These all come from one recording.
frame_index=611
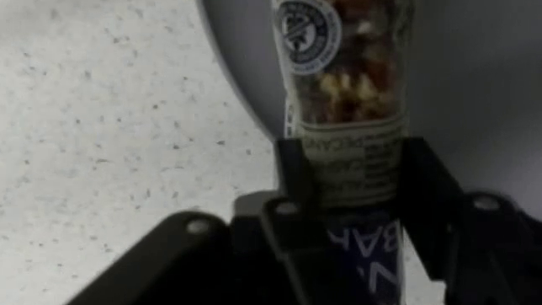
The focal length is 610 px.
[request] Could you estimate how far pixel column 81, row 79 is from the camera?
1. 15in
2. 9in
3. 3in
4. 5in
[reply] 2. 9in
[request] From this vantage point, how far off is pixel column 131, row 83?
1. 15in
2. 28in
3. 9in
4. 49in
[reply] 3. 9in
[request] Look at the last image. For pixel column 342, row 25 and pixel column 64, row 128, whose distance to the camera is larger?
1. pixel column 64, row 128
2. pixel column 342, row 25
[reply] 1. pixel column 64, row 128
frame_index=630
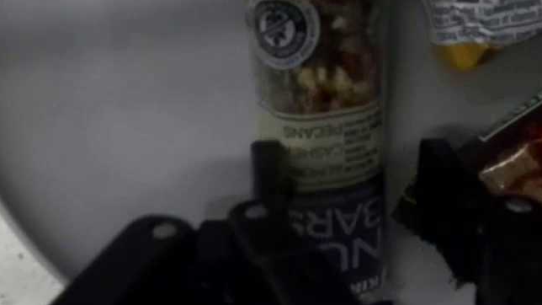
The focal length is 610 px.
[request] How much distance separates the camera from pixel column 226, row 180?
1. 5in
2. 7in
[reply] 2. 7in
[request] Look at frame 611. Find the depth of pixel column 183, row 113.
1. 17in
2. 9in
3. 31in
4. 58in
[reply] 2. 9in
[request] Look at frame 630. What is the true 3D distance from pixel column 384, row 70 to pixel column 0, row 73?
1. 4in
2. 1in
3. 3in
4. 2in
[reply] 1. 4in
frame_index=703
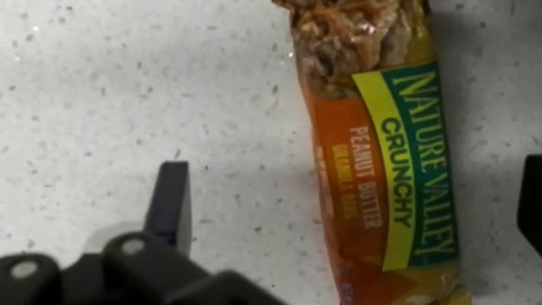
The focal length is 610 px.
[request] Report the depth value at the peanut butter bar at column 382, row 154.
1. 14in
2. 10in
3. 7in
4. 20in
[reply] 3. 7in
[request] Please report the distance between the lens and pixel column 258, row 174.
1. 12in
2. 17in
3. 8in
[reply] 3. 8in
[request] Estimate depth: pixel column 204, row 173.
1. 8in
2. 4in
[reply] 1. 8in
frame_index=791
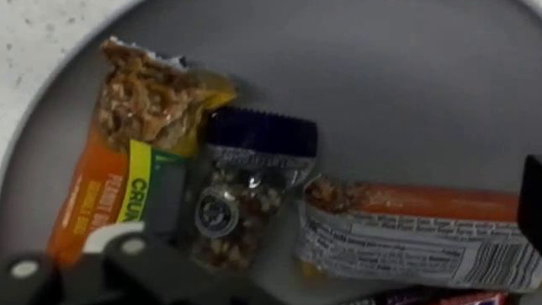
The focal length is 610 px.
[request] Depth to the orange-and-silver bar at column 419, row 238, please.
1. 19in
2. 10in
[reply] 2. 10in
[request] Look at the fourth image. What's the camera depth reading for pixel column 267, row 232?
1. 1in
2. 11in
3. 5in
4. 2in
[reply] 2. 11in
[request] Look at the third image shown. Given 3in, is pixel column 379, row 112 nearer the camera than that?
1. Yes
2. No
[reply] 2. No
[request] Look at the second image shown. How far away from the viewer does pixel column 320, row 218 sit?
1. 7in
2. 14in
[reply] 1. 7in
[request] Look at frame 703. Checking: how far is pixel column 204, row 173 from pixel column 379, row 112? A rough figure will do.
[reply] 3in
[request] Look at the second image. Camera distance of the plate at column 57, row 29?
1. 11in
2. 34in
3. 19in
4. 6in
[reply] 4. 6in
